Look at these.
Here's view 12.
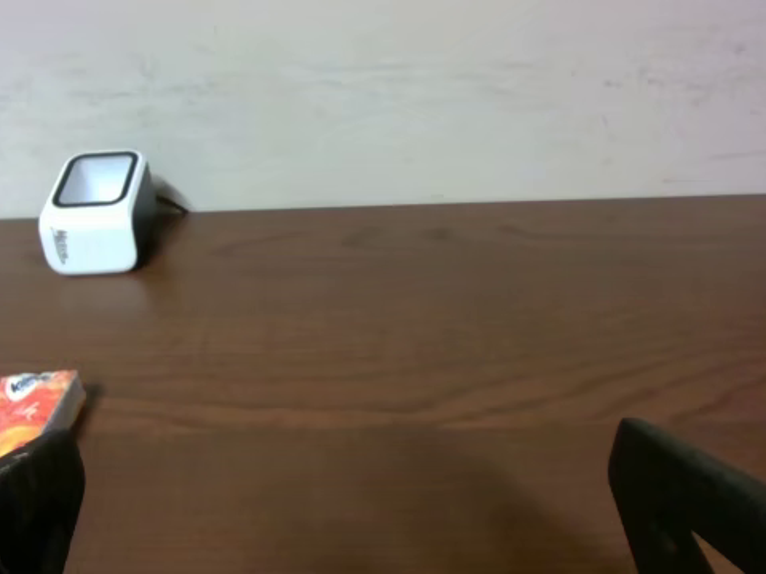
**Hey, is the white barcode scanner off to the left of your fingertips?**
Yes.

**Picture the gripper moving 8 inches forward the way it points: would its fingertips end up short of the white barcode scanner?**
Yes.

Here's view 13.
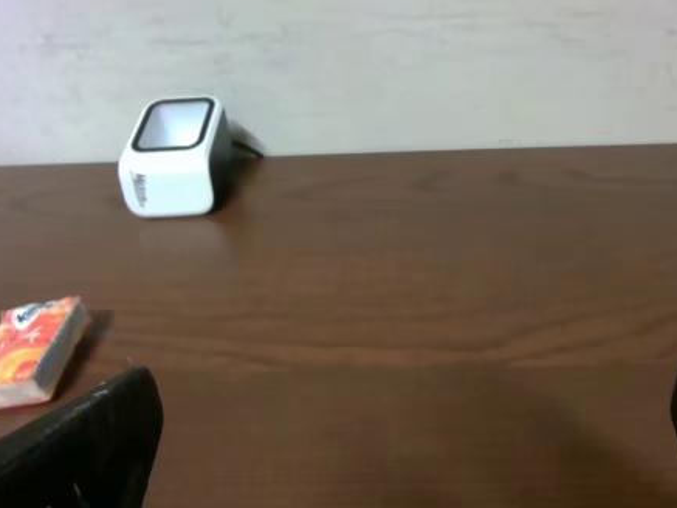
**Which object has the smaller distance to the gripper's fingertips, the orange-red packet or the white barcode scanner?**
The orange-red packet.

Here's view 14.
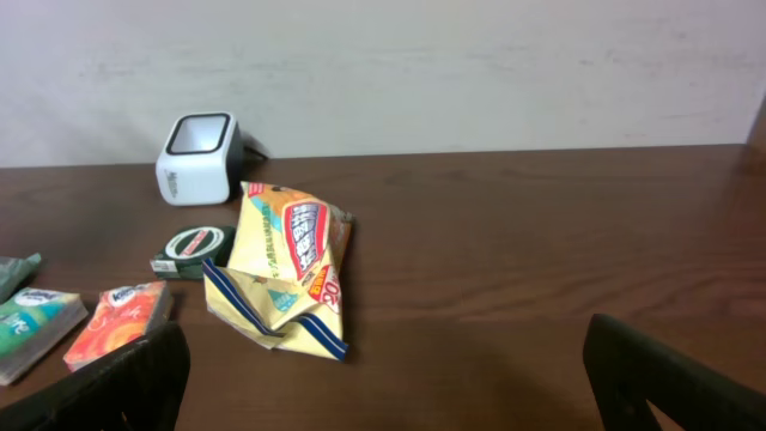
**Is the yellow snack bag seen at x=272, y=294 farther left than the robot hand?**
Yes.

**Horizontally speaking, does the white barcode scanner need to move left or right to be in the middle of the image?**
Right.

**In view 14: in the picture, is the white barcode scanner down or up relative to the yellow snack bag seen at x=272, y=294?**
Up.

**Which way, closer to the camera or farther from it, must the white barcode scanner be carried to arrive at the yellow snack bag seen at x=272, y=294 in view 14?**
Closer.

